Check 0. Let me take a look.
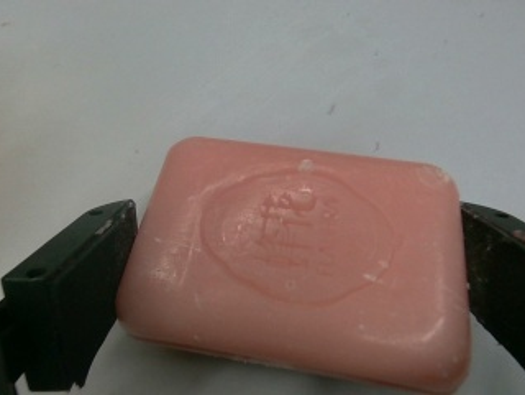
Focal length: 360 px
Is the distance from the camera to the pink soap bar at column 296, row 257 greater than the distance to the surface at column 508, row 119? No.
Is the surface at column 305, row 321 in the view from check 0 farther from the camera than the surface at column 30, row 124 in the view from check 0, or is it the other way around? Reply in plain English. The surface at column 30, row 124 in the view from check 0, by depth.
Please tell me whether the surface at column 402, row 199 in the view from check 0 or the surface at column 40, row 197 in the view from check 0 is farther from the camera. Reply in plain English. I think the surface at column 40, row 197 in the view from check 0.
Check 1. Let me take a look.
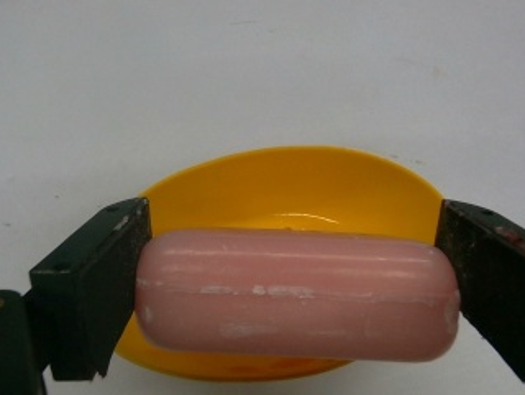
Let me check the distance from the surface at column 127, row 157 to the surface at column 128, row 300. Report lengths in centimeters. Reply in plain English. Just about 13.4 cm.
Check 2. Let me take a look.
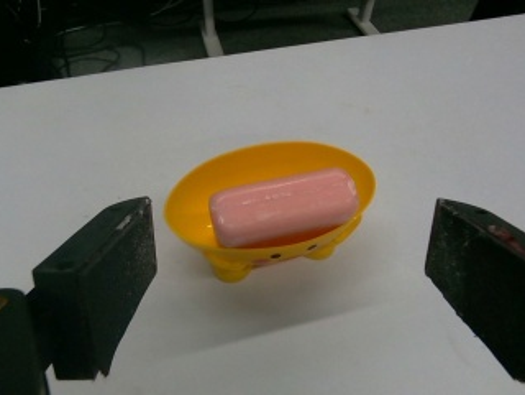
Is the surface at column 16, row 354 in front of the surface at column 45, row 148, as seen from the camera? Yes.
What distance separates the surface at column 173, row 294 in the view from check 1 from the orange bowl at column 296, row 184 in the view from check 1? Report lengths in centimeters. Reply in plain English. Just about 8.0 cm.
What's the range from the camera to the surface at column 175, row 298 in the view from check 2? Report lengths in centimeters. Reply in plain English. Maybe 22.7 cm.
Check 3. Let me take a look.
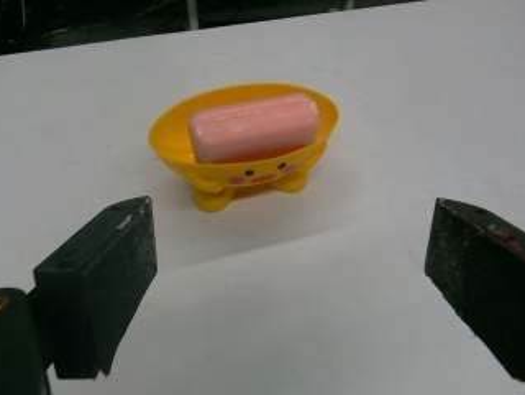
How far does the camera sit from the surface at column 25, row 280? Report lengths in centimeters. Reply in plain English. Approximately 21.9 cm.
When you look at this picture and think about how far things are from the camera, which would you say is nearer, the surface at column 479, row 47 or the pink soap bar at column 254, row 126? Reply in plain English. Going with the pink soap bar at column 254, row 126.
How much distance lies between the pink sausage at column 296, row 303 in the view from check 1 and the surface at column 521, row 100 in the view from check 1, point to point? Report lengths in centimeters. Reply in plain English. Just about 22.4 cm.
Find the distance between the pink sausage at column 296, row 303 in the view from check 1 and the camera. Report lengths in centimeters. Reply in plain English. Maybe 7.5 cm.
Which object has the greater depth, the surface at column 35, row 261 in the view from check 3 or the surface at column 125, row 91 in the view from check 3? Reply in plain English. The surface at column 125, row 91 in the view from check 3 is the more distant one.
